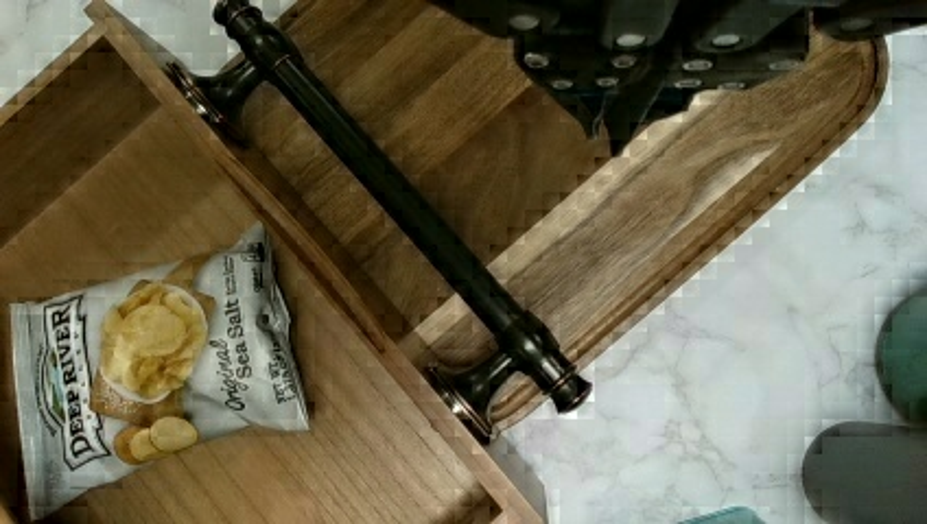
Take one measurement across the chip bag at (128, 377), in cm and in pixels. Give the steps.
True size: about 17.0 cm
Edges: (17, 414), (290, 326)
Apparent size = sqrt((290 - 17)^2 + (414 - 326)^2) = 287 px
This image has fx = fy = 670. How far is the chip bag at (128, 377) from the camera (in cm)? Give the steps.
Distance from the camera = focal length * true size / apparent size = 670 * 17.0 / 287 = 39.7 cm
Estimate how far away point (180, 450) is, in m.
0.408
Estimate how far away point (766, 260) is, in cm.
44.6
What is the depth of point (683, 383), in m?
0.442
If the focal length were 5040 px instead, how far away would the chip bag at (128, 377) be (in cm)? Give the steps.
Distance from the camera = focal length * true size / apparent size = 5040 * 17.0 / 287 = 298.5 cm
